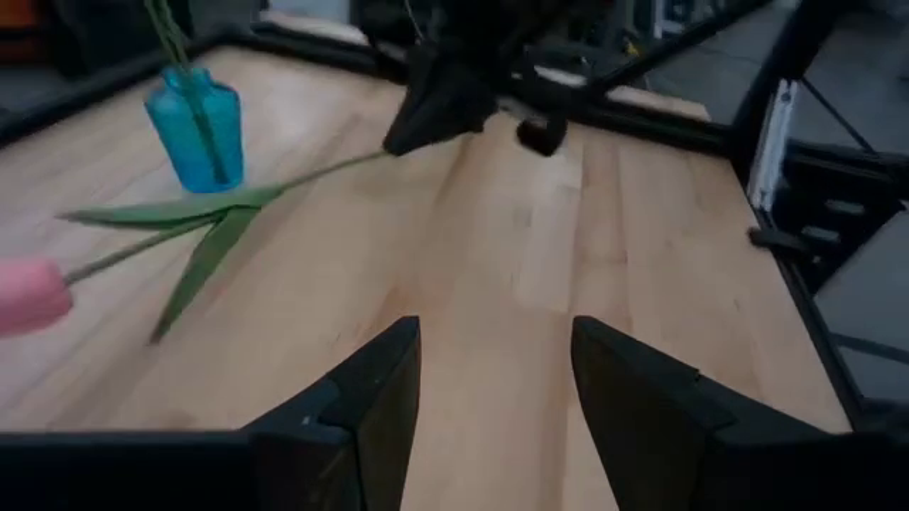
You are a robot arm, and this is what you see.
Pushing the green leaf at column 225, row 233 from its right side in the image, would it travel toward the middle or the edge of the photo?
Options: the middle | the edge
the edge
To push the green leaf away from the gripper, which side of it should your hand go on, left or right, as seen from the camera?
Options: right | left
right
